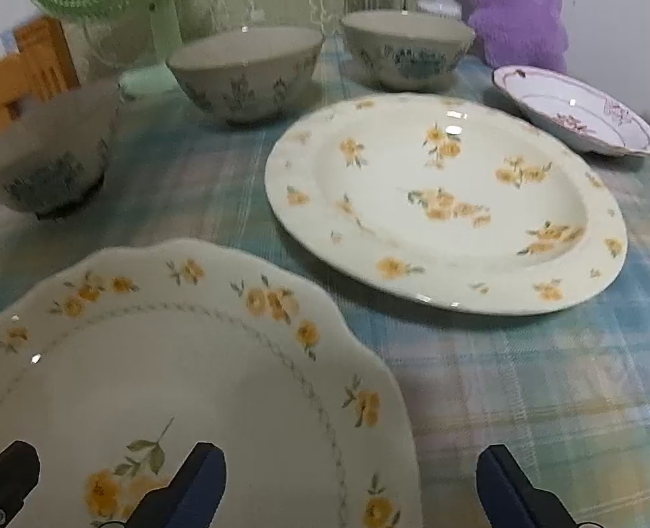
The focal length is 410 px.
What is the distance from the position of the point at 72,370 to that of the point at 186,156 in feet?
0.645

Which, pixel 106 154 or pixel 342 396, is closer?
pixel 342 396

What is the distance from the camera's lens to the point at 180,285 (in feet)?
0.572

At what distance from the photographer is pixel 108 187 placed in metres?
0.286

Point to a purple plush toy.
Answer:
(516, 0)

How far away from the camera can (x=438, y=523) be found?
12.2cm

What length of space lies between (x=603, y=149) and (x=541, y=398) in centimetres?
24.3

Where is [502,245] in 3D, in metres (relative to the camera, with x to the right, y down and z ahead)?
(0.096, -0.013, 0.210)

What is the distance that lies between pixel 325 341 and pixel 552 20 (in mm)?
527

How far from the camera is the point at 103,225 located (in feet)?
0.827

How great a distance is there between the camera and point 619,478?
0.124 meters

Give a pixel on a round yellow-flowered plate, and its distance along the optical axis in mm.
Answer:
[446, 199], 241 mm

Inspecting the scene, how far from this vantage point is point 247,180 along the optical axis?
0.888 ft

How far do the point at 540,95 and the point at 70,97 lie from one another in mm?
448

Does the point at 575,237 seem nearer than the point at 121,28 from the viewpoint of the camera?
Yes

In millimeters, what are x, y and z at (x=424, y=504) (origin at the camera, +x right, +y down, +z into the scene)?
(36, 87, 127)

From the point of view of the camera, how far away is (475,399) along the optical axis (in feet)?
0.514

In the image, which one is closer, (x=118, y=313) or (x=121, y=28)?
(x=118, y=313)

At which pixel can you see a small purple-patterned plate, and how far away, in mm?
(575, 110), 364 mm

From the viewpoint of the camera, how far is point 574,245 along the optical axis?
0.583ft
